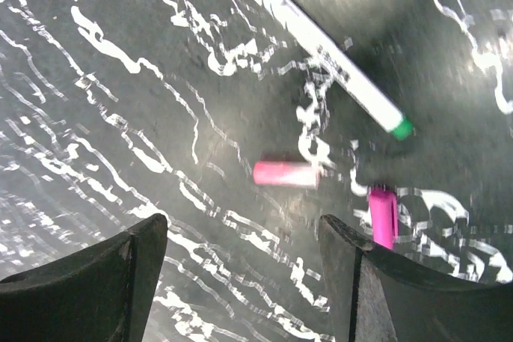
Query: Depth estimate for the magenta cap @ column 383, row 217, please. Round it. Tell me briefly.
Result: Looks like 0.18 m.
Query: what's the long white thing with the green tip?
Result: a pen or marker
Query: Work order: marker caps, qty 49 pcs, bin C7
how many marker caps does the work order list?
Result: 49 pcs
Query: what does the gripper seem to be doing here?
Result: reaching for small items on a surface
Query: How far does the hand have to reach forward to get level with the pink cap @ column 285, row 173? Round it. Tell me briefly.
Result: Looks like 0.05 m.
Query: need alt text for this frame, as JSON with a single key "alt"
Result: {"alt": "Open black gripper fingers over a dark marble-patterned surface with small colourful objects on it"}
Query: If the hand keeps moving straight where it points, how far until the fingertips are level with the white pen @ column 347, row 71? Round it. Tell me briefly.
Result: I'd say 0.05 m.
